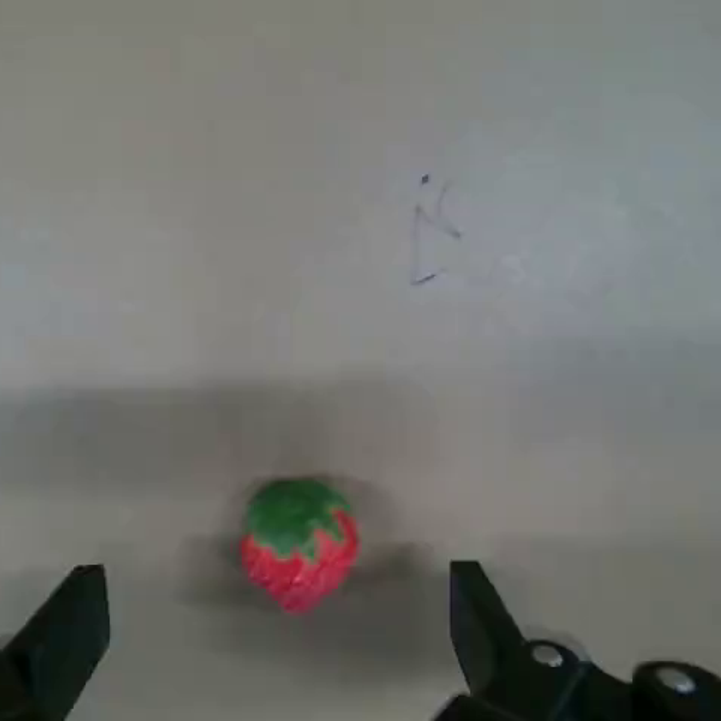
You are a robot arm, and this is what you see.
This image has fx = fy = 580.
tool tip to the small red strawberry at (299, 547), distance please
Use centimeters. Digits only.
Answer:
1.0
